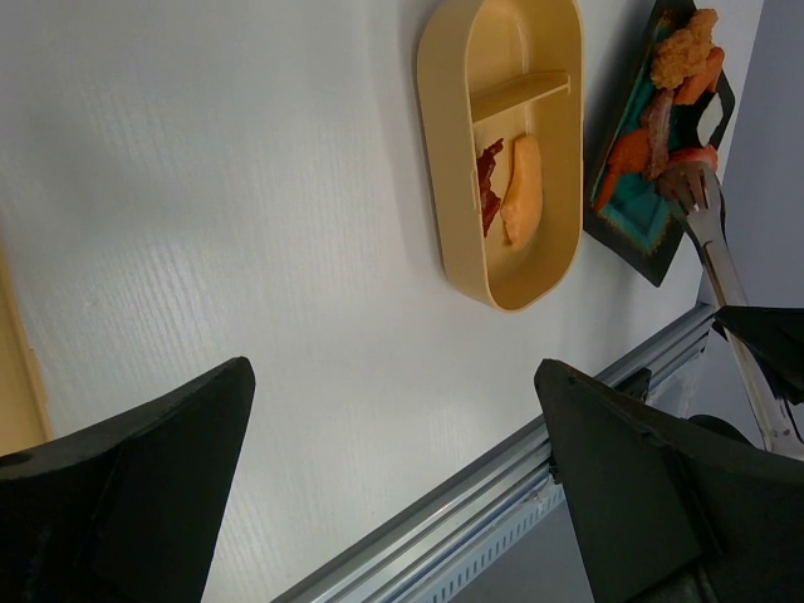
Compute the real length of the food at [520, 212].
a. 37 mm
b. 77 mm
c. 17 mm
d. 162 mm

b.

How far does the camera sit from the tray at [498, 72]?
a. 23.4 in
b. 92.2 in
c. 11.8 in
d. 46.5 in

c.

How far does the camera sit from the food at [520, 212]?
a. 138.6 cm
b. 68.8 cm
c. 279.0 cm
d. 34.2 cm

d.

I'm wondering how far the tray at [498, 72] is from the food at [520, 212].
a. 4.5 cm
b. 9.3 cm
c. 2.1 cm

b.

